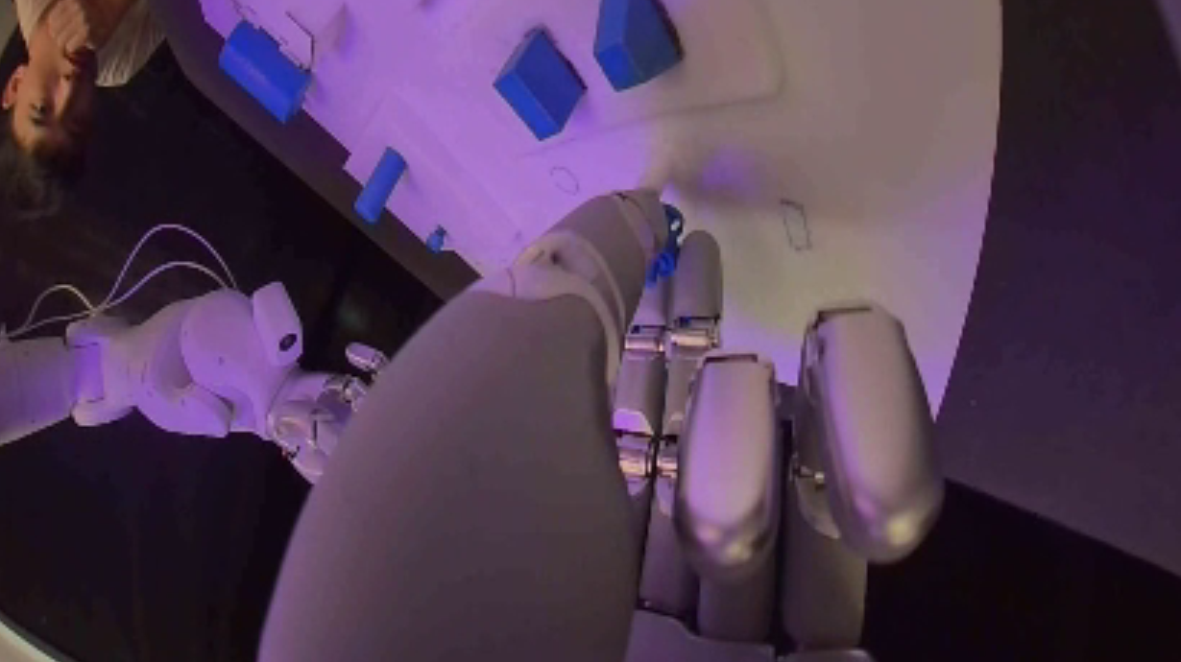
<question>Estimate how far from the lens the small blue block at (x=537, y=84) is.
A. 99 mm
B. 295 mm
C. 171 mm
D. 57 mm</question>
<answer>A.</answer>
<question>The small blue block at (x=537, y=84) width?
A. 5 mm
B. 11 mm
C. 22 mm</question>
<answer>C.</answer>
